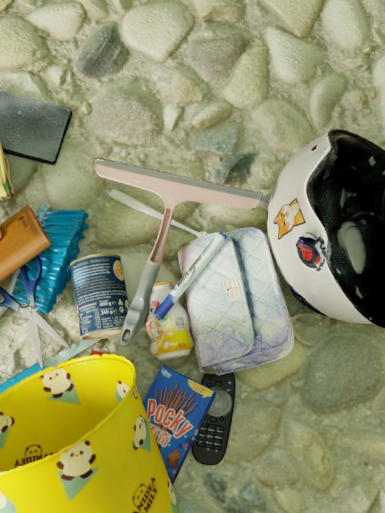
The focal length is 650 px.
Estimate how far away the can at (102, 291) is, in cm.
93.0
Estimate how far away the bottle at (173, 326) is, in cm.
93.1
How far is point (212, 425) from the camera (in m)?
0.908
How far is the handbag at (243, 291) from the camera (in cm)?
90.8
